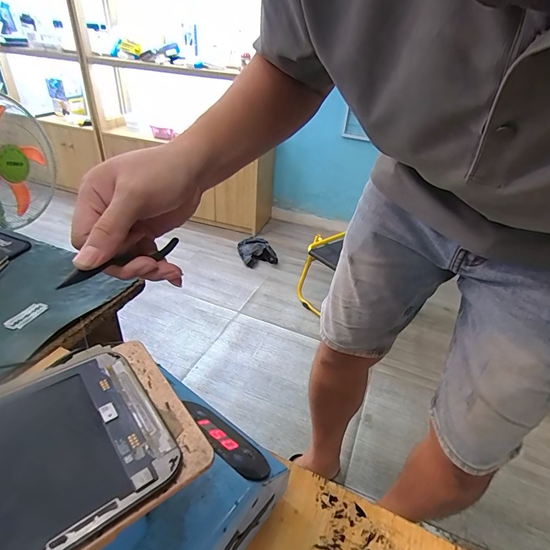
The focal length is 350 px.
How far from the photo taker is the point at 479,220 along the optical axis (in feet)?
1.368

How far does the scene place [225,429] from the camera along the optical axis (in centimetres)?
22.8

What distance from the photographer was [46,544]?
109 mm

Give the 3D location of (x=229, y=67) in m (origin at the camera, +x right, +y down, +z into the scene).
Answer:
(-0.221, -1.013, 1.728)

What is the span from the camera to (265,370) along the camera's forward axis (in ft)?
4.112

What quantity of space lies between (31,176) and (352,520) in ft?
5.632

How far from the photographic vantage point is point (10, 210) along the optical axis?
121.7 cm

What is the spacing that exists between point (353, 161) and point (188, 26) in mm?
1076

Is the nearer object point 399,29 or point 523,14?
point 523,14

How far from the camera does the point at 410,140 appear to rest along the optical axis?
28.8 cm

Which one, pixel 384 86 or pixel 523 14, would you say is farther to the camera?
pixel 384 86

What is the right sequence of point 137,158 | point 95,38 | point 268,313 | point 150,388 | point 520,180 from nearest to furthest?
1. point 150,388
2. point 520,180
3. point 137,158
4. point 268,313
5. point 95,38

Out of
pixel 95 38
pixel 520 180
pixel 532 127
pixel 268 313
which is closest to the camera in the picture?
pixel 532 127

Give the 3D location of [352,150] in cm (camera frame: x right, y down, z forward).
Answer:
(43.1, -69.1, 196.1)

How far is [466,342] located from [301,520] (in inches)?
15.46

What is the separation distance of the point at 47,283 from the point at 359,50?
16.42 inches

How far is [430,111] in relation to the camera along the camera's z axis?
0.823ft

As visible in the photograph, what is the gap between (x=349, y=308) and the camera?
0.614m

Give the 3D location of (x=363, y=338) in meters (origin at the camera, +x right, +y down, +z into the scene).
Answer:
(0.157, 0.114, 0.629)

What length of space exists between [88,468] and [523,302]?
0.489 m

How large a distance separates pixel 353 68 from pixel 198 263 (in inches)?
56.96

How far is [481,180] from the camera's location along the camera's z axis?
26.5cm

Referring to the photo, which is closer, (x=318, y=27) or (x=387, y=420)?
(x=318, y=27)
